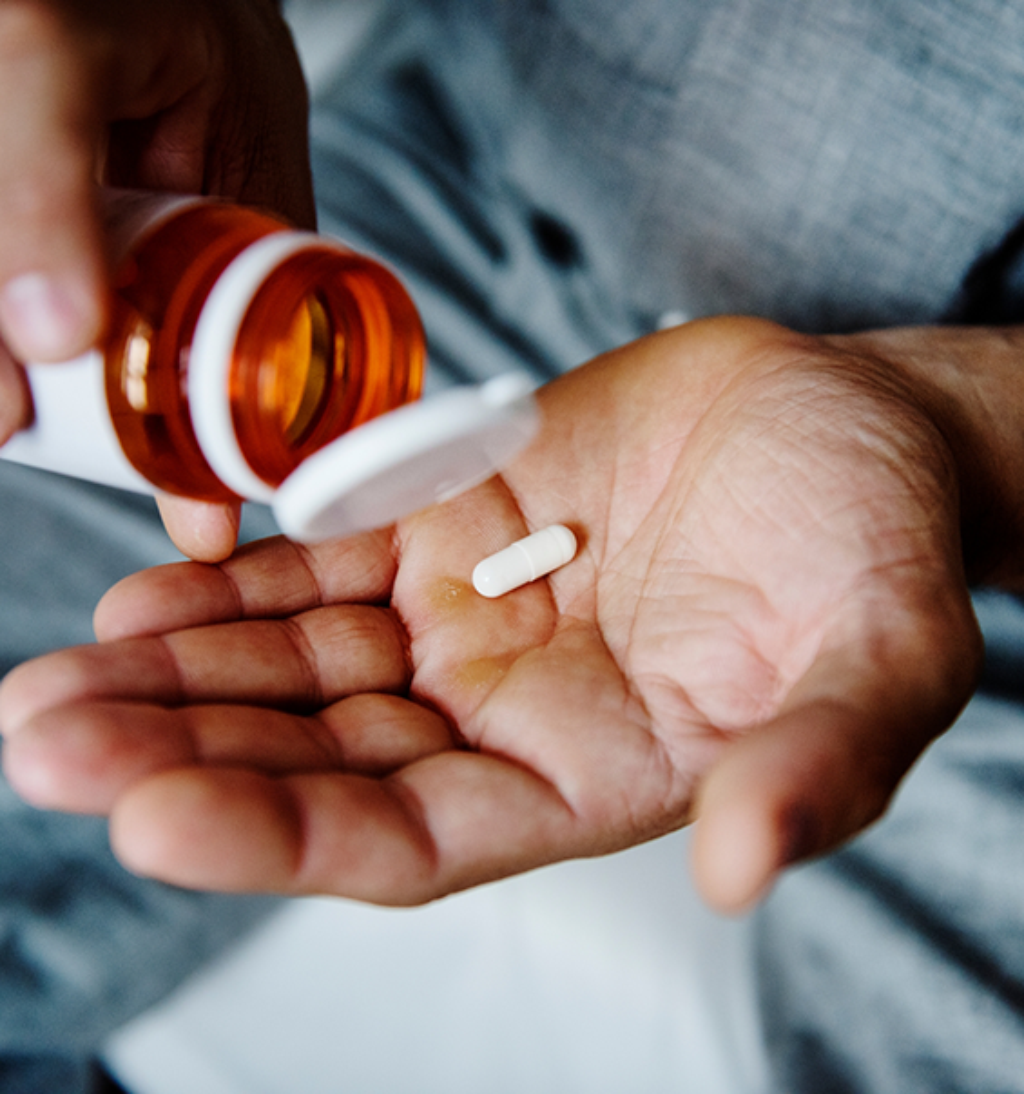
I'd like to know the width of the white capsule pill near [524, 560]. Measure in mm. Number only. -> 7
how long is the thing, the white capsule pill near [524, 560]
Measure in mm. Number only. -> 18
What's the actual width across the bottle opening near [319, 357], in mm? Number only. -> 34
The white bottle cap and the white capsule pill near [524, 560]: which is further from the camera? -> white capsule pill
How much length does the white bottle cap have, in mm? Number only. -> 35
